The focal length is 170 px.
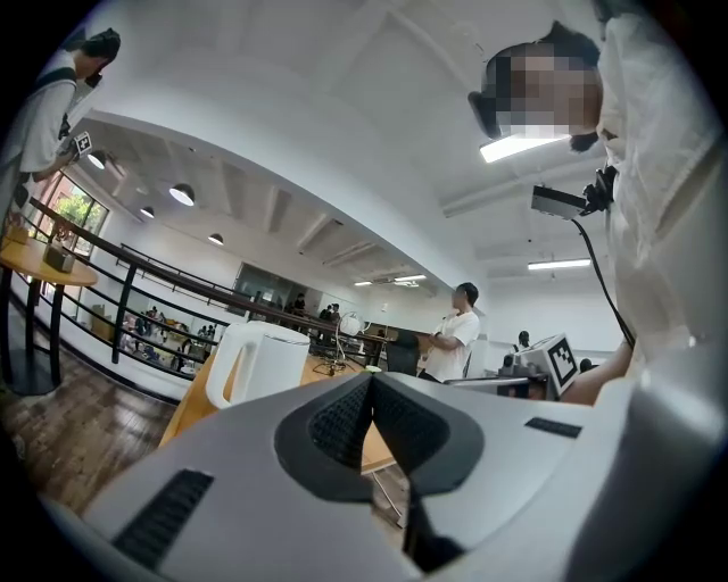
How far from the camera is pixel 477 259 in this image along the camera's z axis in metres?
4.00

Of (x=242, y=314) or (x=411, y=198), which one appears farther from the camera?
(x=242, y=314)

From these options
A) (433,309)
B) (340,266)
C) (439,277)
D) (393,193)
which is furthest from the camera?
(340,266)

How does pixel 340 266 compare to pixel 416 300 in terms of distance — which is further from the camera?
pixel 340 266

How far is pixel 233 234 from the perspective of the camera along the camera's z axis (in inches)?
210.54

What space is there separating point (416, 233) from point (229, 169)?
473.4cm

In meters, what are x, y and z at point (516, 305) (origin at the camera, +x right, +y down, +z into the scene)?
(4.090, 0.431, 3.810)

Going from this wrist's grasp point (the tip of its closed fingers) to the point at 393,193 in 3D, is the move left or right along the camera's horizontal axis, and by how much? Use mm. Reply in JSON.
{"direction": "right", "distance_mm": 376}

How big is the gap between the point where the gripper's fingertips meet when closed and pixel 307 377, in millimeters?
819

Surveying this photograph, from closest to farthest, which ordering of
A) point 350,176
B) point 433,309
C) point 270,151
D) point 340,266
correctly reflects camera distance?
point 270,151, point 350,176, point 433,309, point 340,266

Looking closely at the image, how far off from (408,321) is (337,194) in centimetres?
490.6

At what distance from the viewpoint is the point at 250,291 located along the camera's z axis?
5991mm

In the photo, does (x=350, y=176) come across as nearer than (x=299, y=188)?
No

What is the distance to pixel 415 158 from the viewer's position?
7.568 feet

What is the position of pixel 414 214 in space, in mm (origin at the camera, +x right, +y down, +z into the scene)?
(770, -1224, 2602)

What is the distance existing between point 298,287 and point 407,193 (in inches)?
228.47

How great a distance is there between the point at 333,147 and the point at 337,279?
557.4 cm

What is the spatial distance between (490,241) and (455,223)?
1.02 metres

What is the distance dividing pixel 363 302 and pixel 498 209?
5959 mm

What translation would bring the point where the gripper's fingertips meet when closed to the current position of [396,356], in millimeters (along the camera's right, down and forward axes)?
(356, 779, 1924)

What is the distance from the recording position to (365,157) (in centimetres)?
206.4

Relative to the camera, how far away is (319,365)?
0.99 meters

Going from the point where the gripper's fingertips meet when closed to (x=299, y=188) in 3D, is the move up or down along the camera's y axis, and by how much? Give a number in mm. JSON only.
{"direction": "up", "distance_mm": 1093}

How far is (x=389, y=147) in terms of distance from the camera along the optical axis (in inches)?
88.11

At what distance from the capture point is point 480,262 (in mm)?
4078

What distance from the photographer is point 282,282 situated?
6.69 meters

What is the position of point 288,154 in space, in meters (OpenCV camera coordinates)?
(-0.834, -1.440, 1.447)
